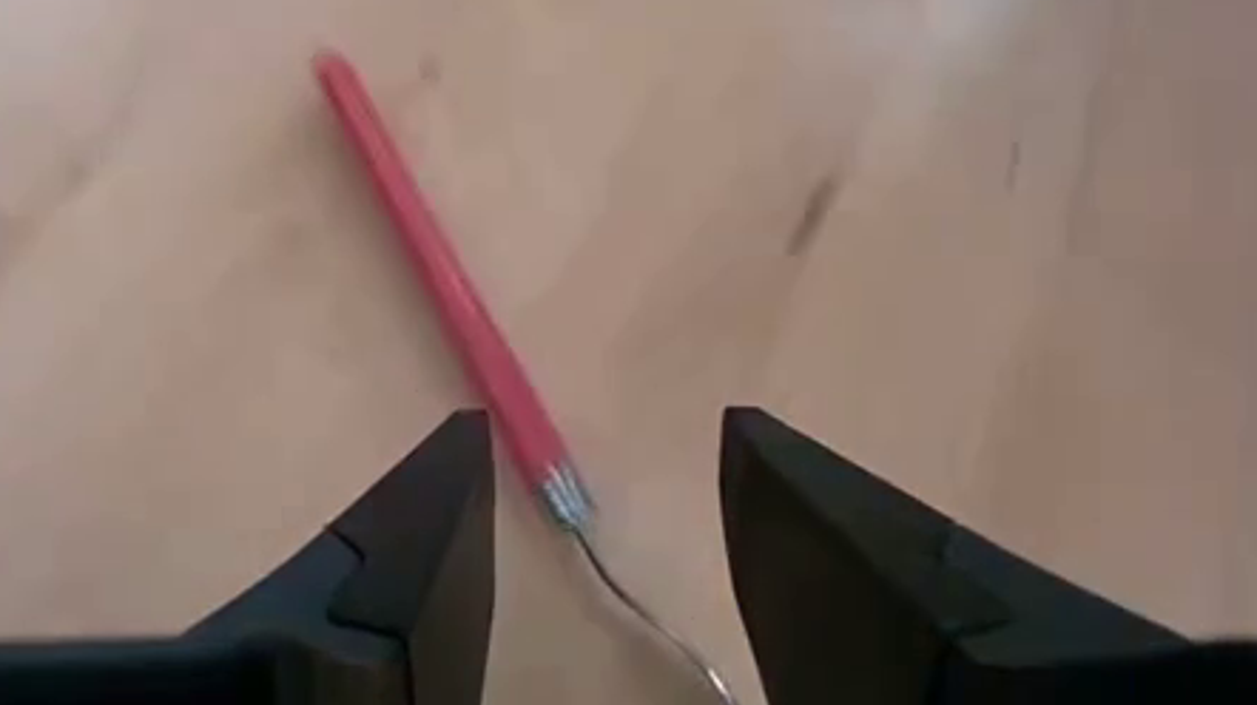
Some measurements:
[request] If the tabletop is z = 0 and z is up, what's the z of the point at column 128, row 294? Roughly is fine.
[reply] It's 0 mm up.
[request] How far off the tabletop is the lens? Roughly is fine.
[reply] The camera is at 169 mm.
